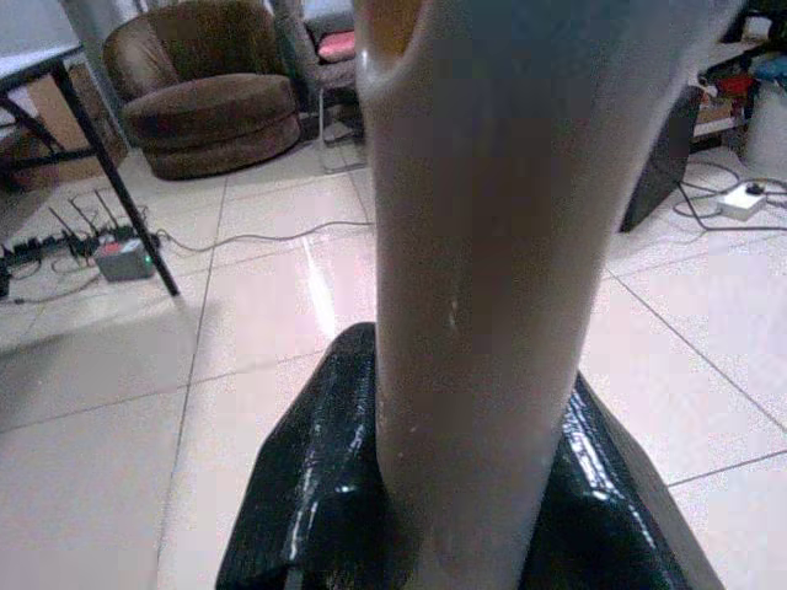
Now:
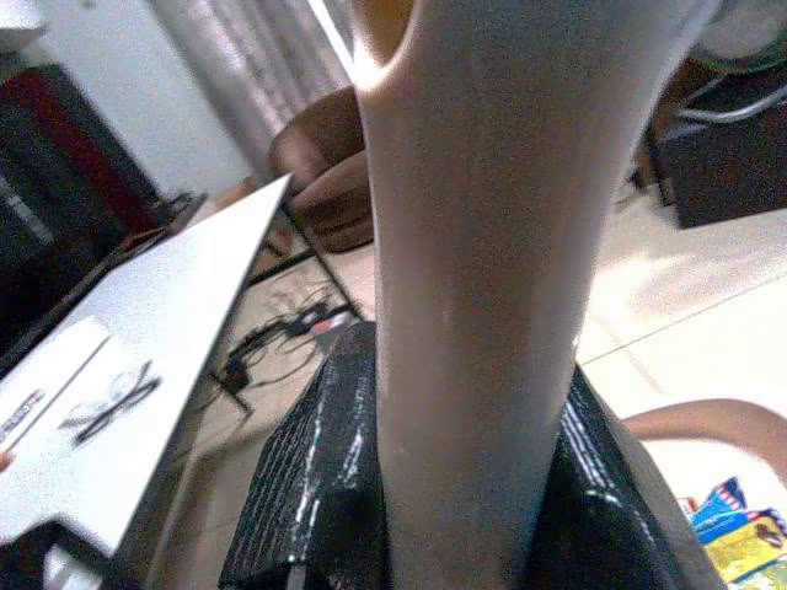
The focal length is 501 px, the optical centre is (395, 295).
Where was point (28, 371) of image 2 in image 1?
out of view
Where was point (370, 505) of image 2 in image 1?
on the gripper
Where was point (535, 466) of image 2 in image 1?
on the gripper
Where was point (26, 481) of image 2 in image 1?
out of view
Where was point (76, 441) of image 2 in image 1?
out of view
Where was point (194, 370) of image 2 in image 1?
out of view
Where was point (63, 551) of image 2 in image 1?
out of view
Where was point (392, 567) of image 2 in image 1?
on the gripper
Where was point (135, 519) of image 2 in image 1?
out of view
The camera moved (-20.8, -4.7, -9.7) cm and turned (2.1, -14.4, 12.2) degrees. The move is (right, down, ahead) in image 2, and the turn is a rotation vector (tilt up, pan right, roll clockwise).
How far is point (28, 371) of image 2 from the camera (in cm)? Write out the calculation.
Same point in image 1: out of view, so can't triangulate
Depth by eye ≈ 86.3 cm
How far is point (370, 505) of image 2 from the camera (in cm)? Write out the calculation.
Same point in image 1: it moves with the camera, so can't triangulate
Depth by eye ≈ 5.5 cm
